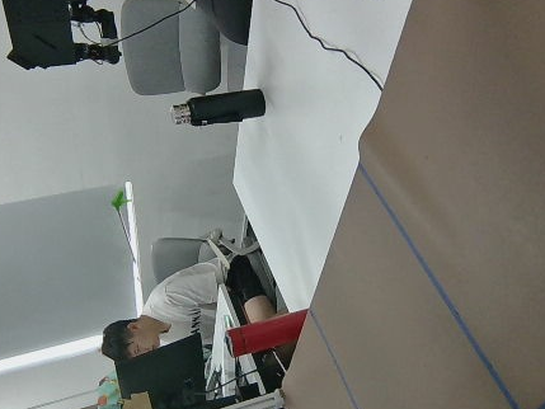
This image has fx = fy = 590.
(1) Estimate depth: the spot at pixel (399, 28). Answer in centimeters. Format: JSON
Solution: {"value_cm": 87.5}
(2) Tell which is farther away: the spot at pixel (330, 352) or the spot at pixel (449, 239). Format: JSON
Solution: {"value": "spot at pixel (330, 352)"}
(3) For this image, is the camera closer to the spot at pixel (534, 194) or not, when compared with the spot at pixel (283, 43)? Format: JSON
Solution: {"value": true}
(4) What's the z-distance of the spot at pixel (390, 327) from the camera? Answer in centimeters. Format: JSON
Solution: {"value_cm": 85.5}
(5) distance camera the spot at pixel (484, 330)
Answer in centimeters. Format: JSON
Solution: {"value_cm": 65.4}
